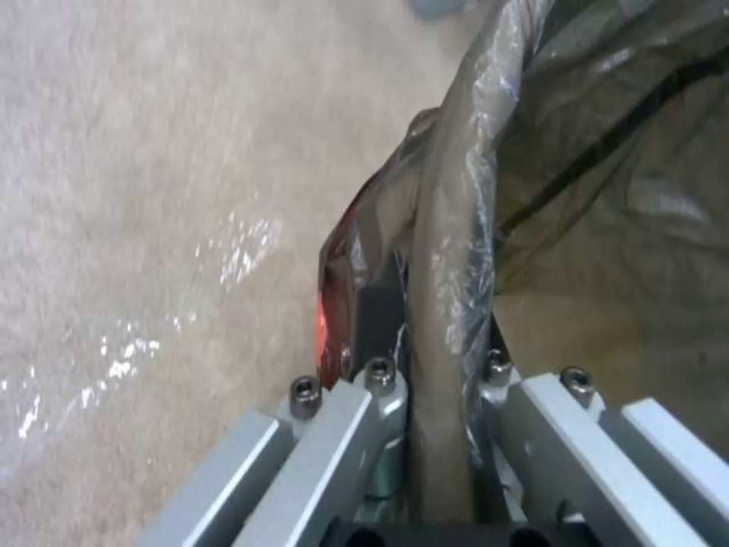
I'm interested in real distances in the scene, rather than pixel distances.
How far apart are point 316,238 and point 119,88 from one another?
7.67 inches

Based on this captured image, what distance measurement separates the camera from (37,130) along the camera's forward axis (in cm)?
28.3

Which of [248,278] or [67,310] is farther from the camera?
[248,278]

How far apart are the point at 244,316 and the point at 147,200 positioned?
0.106 metres

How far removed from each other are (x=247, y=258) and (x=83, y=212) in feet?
0.404

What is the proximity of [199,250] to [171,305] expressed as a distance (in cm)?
4.1

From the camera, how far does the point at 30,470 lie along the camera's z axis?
0.229 metres

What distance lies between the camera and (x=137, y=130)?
31.6 centimetres

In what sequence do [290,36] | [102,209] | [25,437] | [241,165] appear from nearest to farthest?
[25,437], [102,209], [241,165], [290,36]

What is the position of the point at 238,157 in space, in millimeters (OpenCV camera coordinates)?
(-118, -86, 349)

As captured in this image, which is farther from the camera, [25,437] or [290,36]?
[290,36]

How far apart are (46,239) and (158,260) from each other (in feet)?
0.236

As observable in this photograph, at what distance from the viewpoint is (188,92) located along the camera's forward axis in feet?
1.133

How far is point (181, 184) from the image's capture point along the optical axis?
1.046 feet

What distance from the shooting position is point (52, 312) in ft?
0.836

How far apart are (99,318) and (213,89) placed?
18.8 centimetres

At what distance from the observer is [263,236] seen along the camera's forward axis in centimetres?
33.9

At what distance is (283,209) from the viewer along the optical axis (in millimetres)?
356

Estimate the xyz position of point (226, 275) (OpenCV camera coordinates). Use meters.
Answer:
(-0.116, -0.003, 0.314)

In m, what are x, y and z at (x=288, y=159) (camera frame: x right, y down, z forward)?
(-0.076, -0.090, 0.374)

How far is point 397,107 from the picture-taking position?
46.3 centimetres

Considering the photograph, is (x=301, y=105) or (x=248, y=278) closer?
(x=248, y=278)

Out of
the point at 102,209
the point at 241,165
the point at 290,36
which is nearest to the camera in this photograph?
the point at 102,209
